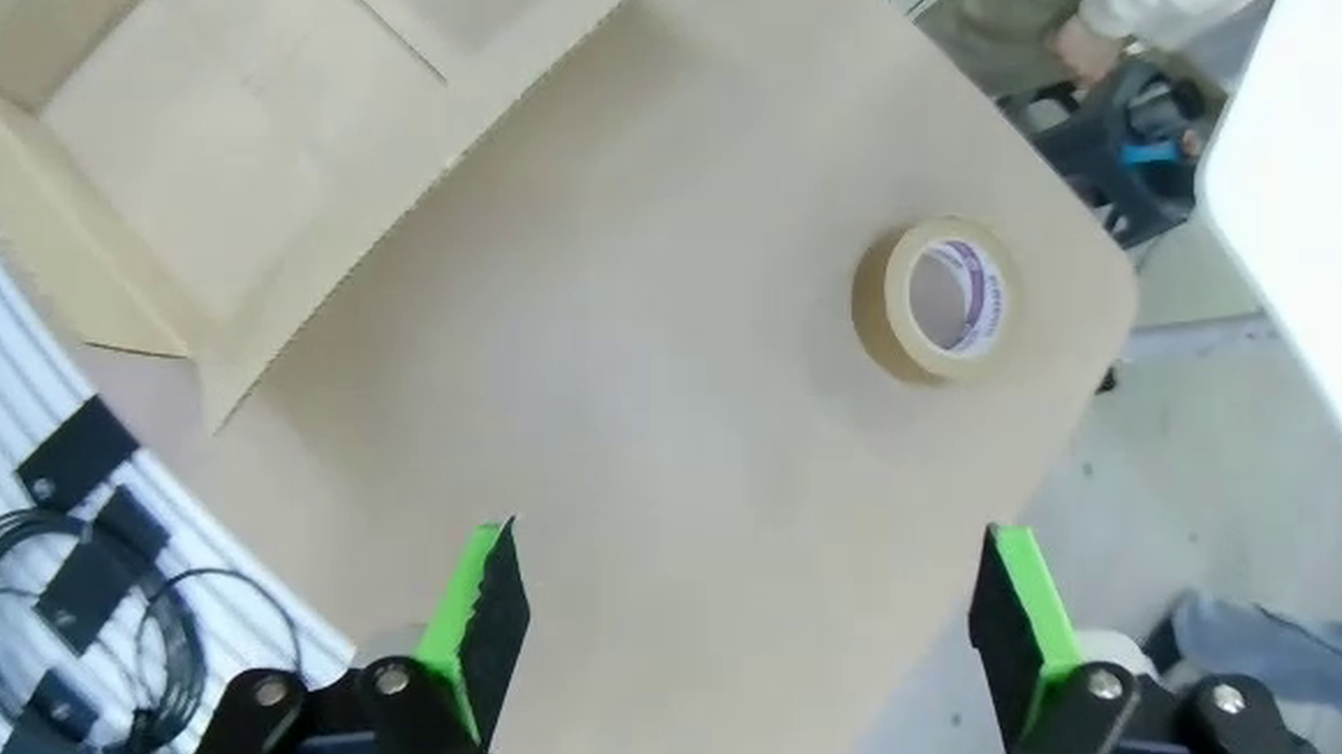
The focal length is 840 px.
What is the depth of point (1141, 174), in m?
1.30
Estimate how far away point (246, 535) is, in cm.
45.2
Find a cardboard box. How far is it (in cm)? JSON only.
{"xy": [183, 220], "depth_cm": 45.9}
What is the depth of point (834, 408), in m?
0.57
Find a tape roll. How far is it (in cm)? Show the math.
Position in the image: (933, 301)
Opposite edges: (924, 223), (944, 381)
Size in pixels = sqrt((944 - 924)**2 + (381 - 223)**2) = 159 px
Physical size ~ 10.6 cm
Distance = focal length * physical size / size in pixels = 840 * 10.6 / 159 = 56.0 cm
